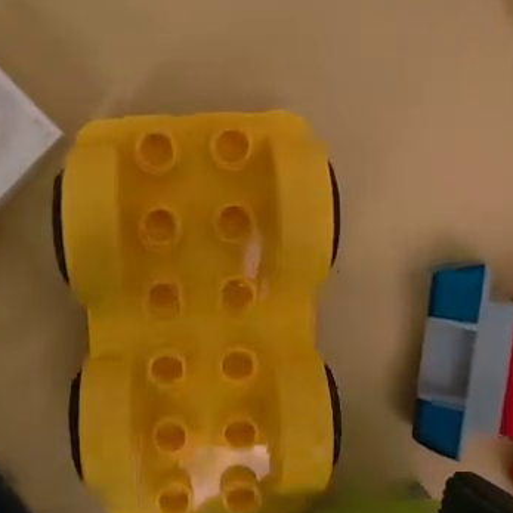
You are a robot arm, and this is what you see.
which is narrower irl: the longer yellow-orange block @ <198, 219> or the blue block @ <456, 297>?
The blue block
Which side is the blue block @ <456, 297> on compared to the longer yellow-orange block @ <198, 219> in the image, right or left?
Right
From the blue block @ <456, 297>, is the longer yellow-orange block @ <198, 219> down or up in the frame?
Up
